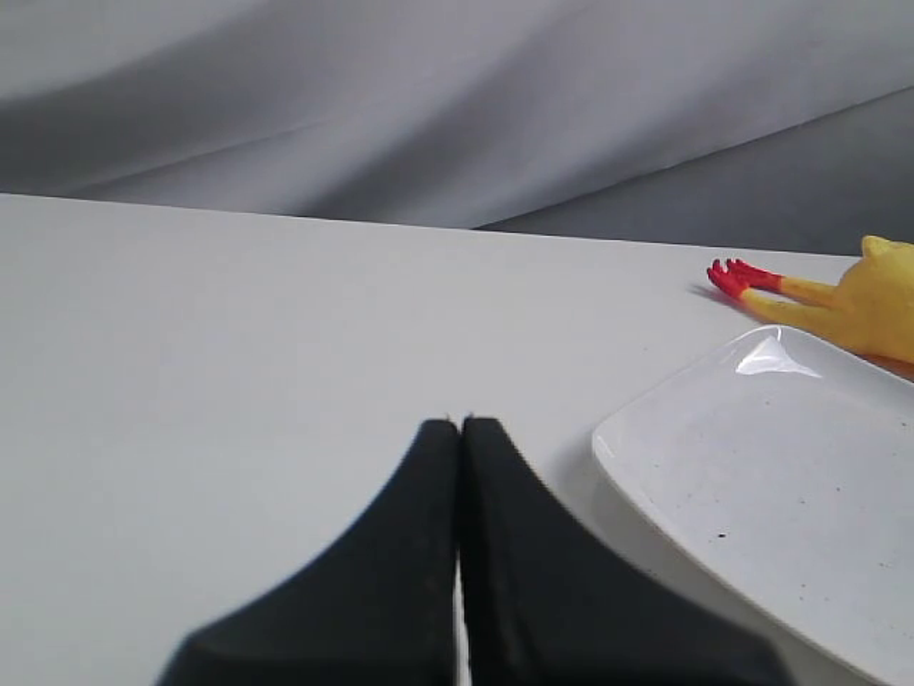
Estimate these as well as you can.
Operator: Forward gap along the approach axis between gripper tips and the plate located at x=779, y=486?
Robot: Roughly 22.8 cm ahead of the tips.
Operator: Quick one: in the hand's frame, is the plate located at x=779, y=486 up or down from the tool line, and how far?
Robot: Move 15.3 cm down.
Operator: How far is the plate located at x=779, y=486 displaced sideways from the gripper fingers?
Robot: Just about 17.5 cm right.
